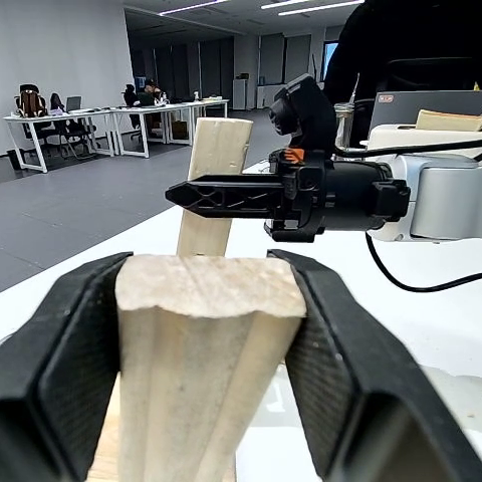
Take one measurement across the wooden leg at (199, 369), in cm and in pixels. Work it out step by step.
Real size ≈ 3.8 cm
Edge pixels: (122, 369), (275, 369)
Size in the image = 275 - 122 = 153 px
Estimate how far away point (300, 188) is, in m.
0.195
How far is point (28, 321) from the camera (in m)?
0.061
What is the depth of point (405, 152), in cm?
21.5
